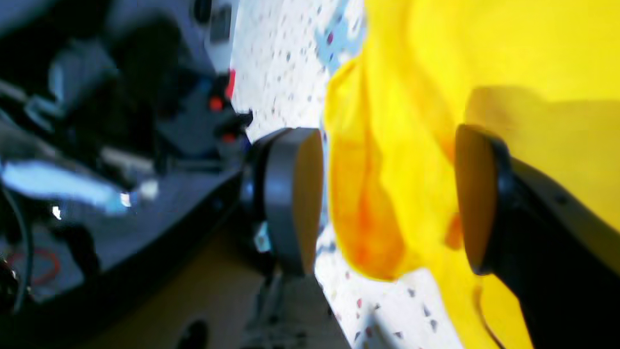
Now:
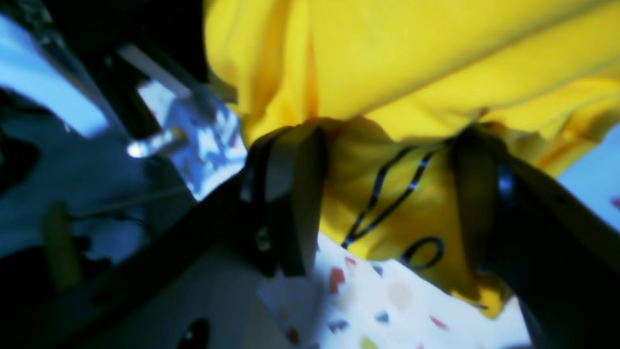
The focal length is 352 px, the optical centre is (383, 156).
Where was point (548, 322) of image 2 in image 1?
on the gripper
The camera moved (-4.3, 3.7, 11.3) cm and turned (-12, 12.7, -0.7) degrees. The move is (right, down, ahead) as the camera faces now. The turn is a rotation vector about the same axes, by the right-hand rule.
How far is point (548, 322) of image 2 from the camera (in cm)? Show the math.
Same point in image 1: it moves with the camera, so can't triangulate
Depth by eye ≈ 7.1 cm
